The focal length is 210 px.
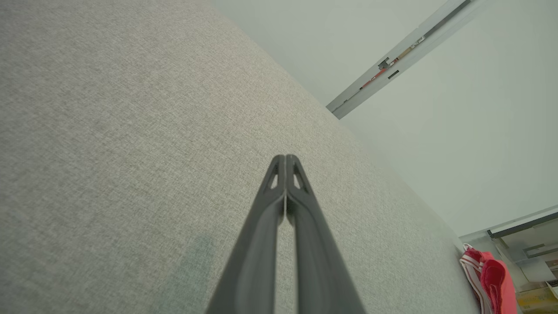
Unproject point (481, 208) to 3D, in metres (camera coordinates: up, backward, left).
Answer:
(-0.267, -0.918, -0.905)

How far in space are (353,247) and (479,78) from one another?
2.341 ft

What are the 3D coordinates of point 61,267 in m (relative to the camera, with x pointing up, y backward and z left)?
(-0.061, -0.101, 0.112)

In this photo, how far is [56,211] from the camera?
0.357 ft

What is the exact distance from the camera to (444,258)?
0.399 m

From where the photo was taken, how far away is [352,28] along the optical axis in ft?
1.959

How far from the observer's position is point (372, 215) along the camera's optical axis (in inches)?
11.83

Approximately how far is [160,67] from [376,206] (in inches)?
13.11

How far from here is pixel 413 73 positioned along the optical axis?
641mm

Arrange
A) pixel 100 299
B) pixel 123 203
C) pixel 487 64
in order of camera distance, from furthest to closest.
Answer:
1. pixel 487 64
2. pixel 123 203
3. pixel 100 299

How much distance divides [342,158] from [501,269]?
394mm

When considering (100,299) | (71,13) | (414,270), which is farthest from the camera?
(414,270)

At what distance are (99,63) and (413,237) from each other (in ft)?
1.538

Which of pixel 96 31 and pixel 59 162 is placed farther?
pixel 96 31

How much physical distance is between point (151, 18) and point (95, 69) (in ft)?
0.382

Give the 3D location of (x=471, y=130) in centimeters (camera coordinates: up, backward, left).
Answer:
(6.5, -71.2, -66.2)

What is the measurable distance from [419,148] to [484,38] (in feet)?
1.265

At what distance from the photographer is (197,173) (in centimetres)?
16.9

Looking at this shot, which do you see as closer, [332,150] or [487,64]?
[332,150]

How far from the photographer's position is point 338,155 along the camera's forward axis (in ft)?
1.101

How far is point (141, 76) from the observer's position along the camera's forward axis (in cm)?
18.3

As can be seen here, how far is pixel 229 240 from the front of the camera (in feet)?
0.521

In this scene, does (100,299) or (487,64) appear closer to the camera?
(100,299)
